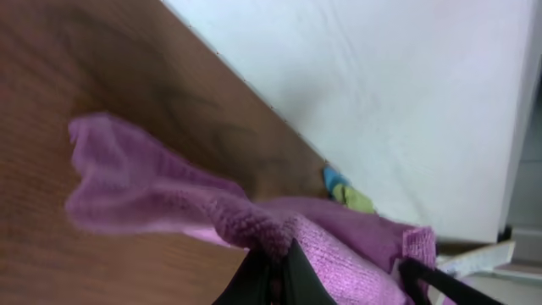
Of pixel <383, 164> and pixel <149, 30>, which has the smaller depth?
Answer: pixel <149, 30>
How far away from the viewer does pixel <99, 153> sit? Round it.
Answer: approximately 24 centimeters
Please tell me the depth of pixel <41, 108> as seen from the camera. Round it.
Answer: approximately 22 centimeters
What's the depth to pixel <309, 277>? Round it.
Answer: approximately 6 centimeters
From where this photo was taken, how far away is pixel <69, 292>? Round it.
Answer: approximately 23 centimeters
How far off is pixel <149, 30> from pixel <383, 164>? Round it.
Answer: approximately 57 centimeters
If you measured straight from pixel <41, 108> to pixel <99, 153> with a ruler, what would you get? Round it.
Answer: approximately 5 centimeters
